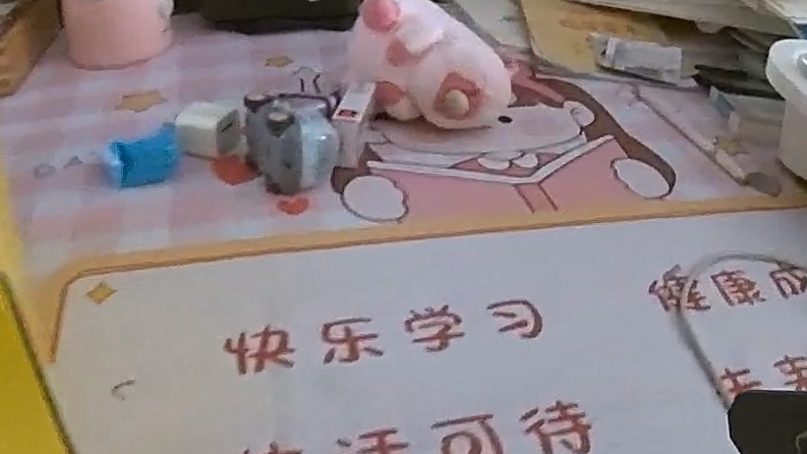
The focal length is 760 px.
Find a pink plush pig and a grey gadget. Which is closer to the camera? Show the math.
Pink plush pig: pixel (429, 74), depth ≈ 42.3 cm
Grey gadget: pixel (294, 146), depth ≈ 37.9 cm
Comparison: 37.9 < 42.3
Answer: grey gadget
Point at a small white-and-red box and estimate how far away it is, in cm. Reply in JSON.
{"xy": [353, 115], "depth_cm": 41.4}
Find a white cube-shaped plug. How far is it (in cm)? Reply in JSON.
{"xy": [208, 130], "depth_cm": 41.6}
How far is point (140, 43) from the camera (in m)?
0.54
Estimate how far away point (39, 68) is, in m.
0.55
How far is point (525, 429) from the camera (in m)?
0.28
